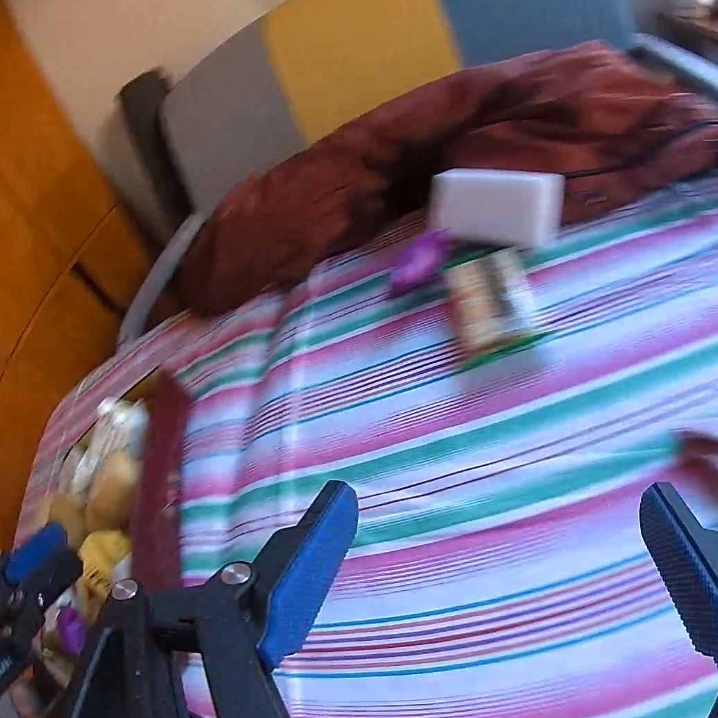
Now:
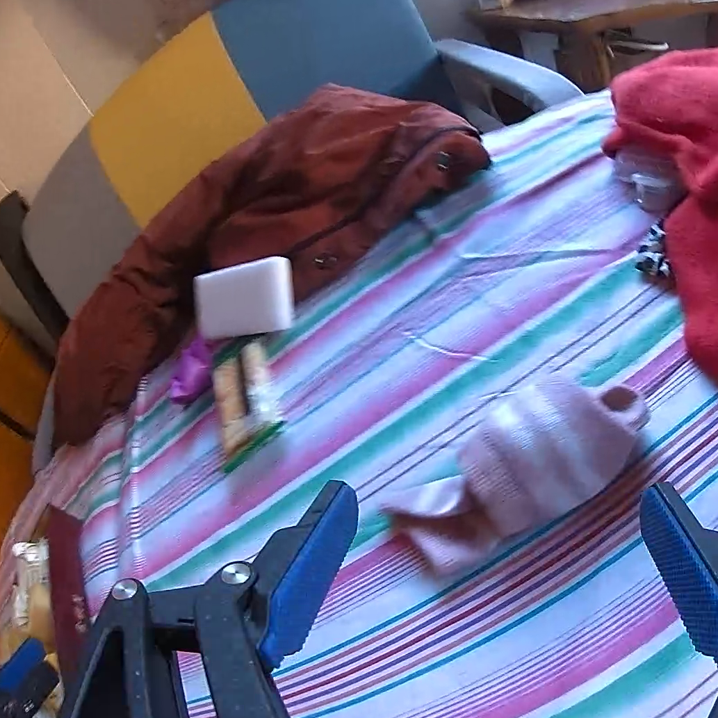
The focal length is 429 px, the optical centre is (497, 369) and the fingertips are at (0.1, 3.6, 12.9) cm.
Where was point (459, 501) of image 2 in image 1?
out of view
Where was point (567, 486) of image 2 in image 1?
out of view
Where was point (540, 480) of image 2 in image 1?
out of view
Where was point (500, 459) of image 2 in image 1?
out of view
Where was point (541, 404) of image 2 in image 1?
out of view
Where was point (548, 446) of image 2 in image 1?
out of view
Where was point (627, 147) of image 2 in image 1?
out of view
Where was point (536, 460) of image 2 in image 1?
out of view
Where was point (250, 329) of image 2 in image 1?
[501, 238]
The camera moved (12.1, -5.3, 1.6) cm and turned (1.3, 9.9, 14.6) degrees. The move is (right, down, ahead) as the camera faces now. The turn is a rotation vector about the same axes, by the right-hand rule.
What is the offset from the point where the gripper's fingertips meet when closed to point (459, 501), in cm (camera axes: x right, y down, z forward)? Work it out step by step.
Same point in image 1: out of view, so can't triangulate
Estimated depth ≈ 18.5 cm
Right of the camera ≈ -1.7 cm
Down from the camera ≈ 5.9 cm
From the fingertips = (right, down, depth) - fingertips = (-1.7, 5.9, 18.5) - (0.1, 3.6, 12.9) = (-1.8, 2.3, 5.6) cm
Between the fingers? no
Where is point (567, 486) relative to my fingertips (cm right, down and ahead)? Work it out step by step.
Same point in image 1: out of view, so can't triangulate
Estimated depth ≈ 16.8 cm
Right of the camera ≈ 2.8 cm
Down from the camera ≈ 4.8 cm
From the fingertips = (right, down, depth) - fingertips = (2.8, 4.8, 16.8) - (0.1, 3.6, 12.9) = (2.7, 1.2, 3.9) cm
Between the fingers? no
